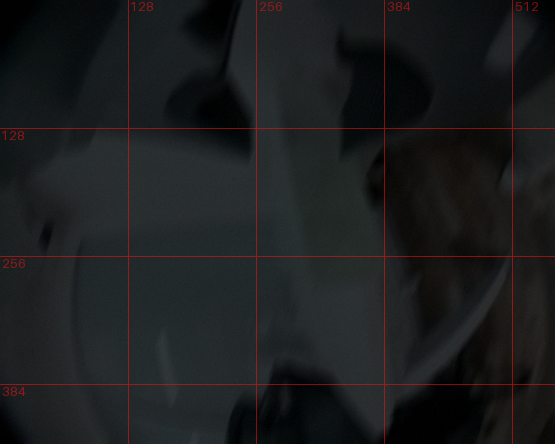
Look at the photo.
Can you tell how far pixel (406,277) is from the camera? 65.5 cm.
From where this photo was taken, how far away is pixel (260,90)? 45.9 cm.
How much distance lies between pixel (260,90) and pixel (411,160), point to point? 82.3 cm.
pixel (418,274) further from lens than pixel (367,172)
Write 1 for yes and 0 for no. 0
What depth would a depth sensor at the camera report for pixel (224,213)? 80.6 cm.
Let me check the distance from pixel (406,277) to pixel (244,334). 90.3 cm.
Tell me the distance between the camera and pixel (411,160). 61.6 cm.
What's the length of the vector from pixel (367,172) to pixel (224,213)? 89.1 cm.
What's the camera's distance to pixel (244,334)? 55.8 cm.
